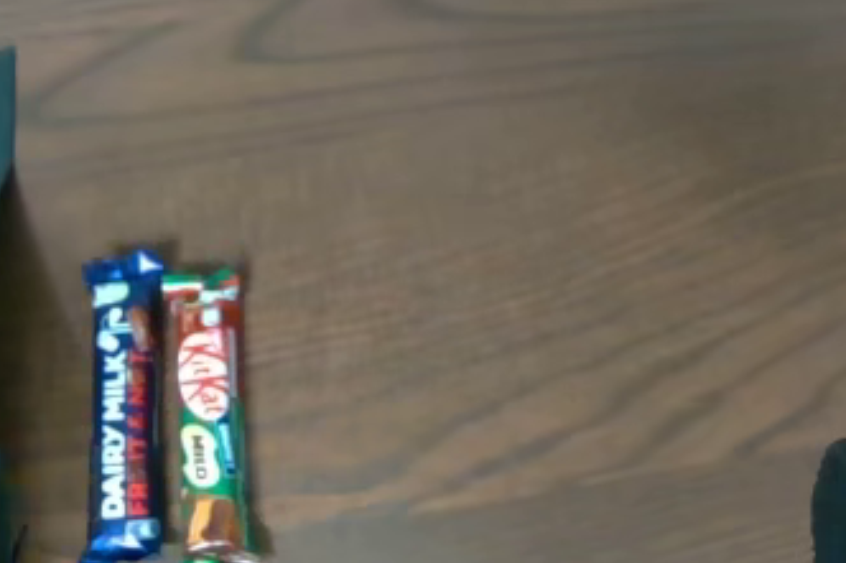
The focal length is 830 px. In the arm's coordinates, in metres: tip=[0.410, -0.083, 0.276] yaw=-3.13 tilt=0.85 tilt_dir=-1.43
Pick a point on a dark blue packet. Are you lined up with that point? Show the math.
Dark blue packet: pixel (121, 276)
Spot straight below the gripper: (499, 553)
Offset right in the picture ≈ -0.179 m
Offset up in the picture ≈ 0.125 m
Picture right, in the arm's axes = (cos(yaw), sin(yaw)) = (cos(-3.13), sin(-3.13)) = (-1.000, -0.012)
Picture up, in the arm's axes = (-sin(yaw), cos(yaw)) = (0.012, -1.000)
Move = offset right × picture right + offset up × picture up = -0.179 × (-1.000, -0.012) + 0.125 × (0.012, -1.000) = (0.180, -0.123) m
Goal = tip + move = (0.410, -0.083) + (0.180, -0.123) = (0.590, -0.206) m
Length of the move = √(0.180² + (-0.123)²) = 0.218 m
Lined up (within 0.02 m)? 0.218 ≥ 0.02, so no
